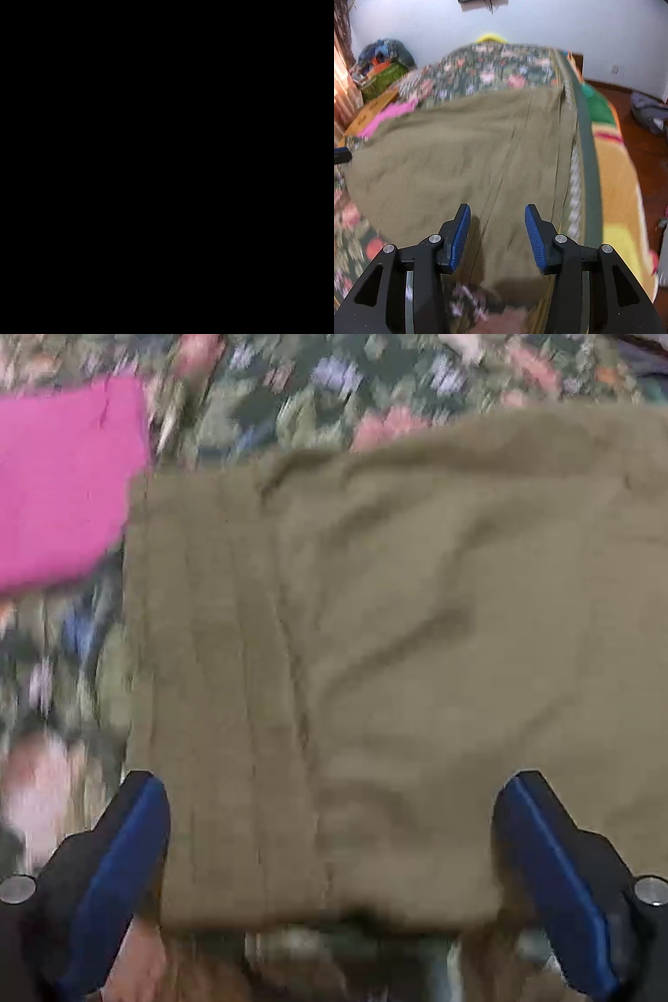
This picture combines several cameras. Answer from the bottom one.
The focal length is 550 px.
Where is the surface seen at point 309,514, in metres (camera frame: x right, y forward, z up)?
(-0.010, 0.209, 0.060)

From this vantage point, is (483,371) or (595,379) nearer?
(483,371)

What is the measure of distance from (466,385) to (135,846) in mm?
332

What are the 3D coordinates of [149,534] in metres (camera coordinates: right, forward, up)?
(-0.070, 0.193, 0.050)

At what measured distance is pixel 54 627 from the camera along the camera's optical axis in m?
0.209

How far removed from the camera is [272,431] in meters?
0.276

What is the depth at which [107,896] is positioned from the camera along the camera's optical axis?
77mm

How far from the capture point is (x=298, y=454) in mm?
232

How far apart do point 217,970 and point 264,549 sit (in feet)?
0.458

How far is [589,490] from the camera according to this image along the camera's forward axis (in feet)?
0.859

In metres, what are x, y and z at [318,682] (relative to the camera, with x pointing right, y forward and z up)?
(-0.004, 0.158, -0.004)

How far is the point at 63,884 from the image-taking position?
73 mm

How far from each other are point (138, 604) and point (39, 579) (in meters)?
0.084

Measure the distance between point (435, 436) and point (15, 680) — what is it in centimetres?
23.0

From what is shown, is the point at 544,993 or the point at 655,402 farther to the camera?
the point at 655,402

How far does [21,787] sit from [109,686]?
2.09 inches

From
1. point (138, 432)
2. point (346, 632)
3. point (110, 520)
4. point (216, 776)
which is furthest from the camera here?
point (138, 432)

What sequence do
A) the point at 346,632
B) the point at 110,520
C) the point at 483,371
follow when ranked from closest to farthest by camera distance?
the point at 346,632
the point at 110,520
the point at 483,371

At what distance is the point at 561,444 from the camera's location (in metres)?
0.274

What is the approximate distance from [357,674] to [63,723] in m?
0.116

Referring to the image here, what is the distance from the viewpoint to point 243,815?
13.8 cm

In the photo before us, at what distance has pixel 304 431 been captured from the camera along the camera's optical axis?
279 mm

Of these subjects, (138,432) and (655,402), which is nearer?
(138,432)
